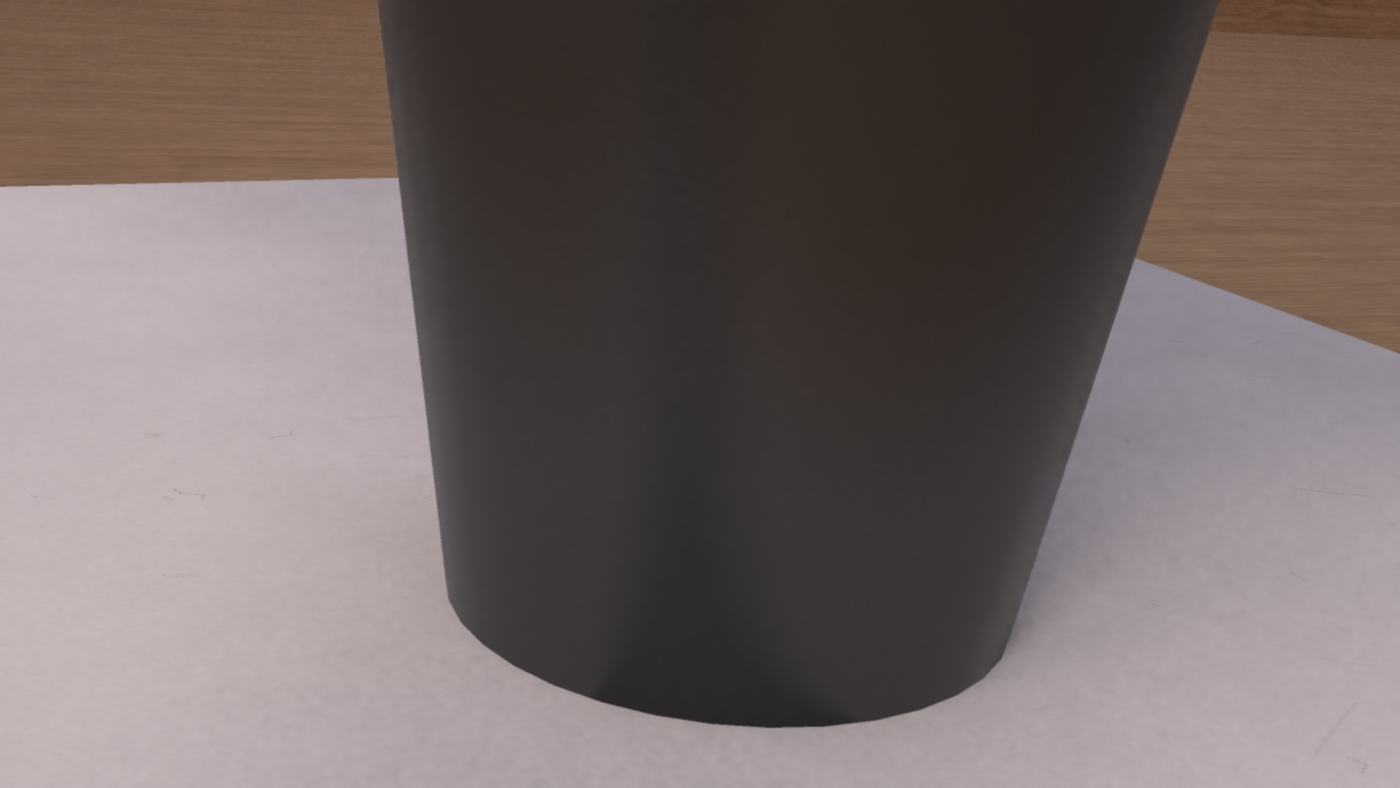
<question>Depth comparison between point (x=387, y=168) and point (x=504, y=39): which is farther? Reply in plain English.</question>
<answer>The more distant is point (x=387, y=168).</answer>
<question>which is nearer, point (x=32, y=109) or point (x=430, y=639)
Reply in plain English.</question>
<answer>Going with point (x=430, y=639).</answer>
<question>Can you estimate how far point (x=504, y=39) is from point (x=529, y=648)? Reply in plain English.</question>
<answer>Around 0.054 m.</answer>
